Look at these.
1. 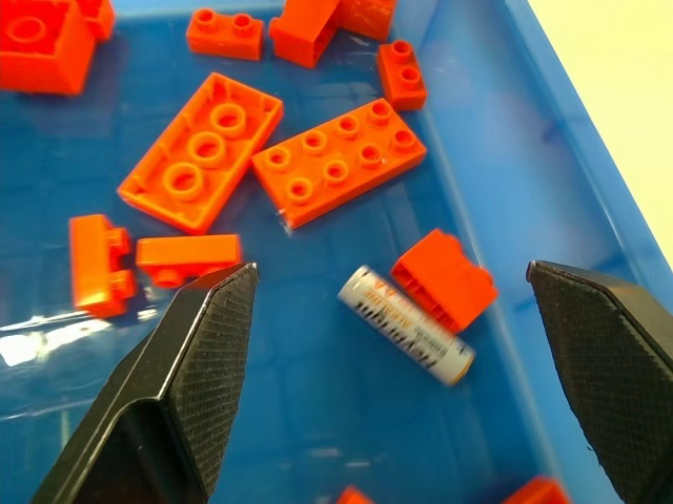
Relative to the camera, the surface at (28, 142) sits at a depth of 15.7 cm.
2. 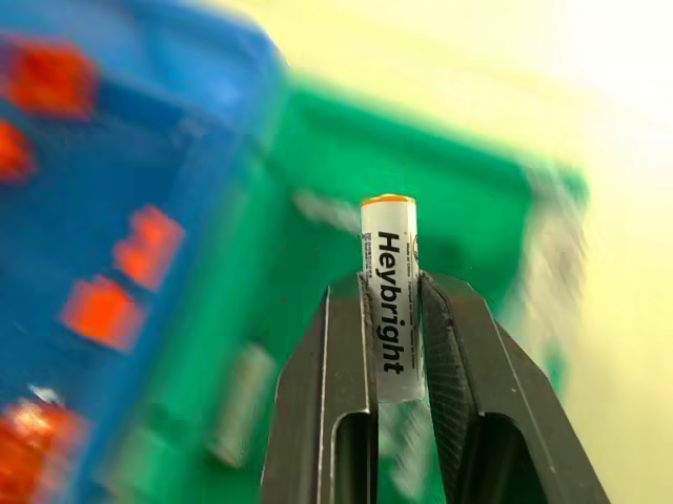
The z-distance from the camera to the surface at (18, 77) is 19.6 cm.
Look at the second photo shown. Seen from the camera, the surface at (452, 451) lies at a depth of 6.5 cm.
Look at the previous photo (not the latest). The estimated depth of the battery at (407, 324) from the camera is 13.6 cm.
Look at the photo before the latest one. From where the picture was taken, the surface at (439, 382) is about 14.1 cm away.
